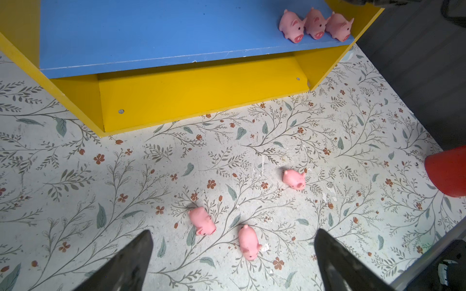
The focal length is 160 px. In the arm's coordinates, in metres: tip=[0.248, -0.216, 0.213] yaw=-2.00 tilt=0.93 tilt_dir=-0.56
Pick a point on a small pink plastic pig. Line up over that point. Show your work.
Small pink plastic pig: pixel (199, 217)
Going straight down, the gripper lands at: (210, 235)
Gap right in the picture ≈ -0.019 m
Gap up in the picture ≈ 0.022 m
Picture right, in the arm's axes = (cos(yaw), sin(yaw)) = (cos(-2.00), sin(-2.00)) = (-0.416, -0.909)
Picture up, in the arm's axes = (-sin(yaw), cos(yaw)) = (0.909, -0.416)
Move = gap right * picture right + gap up * picture up = -0.019 * (-0.416, -0.909) + 0.022 * (0.909, -0.416) = (0.028, 0.008) m
Goal = tip + move = (0.248, -0.216) + (0.028, 0.008) = (0.276, -0.208) m
Distance to move = sqrt(0.028^2 + 0.008^2) = 0.029 m
Already lined up (within 0.02 m)? 0.029 >= 0.02, so no
